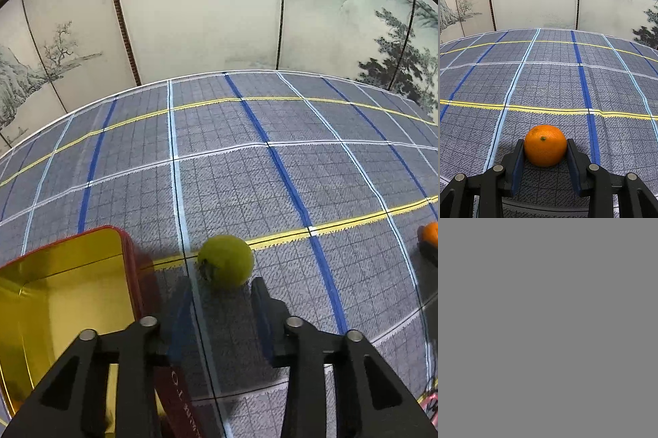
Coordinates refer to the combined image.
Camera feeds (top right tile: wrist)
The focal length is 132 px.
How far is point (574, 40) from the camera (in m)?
0.300
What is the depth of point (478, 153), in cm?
12.1
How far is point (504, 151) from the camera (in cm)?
12.4
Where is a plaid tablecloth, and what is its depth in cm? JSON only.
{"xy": [620, 84], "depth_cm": 18.6}
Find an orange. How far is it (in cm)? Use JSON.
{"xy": [544, 145], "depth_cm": 9.9}
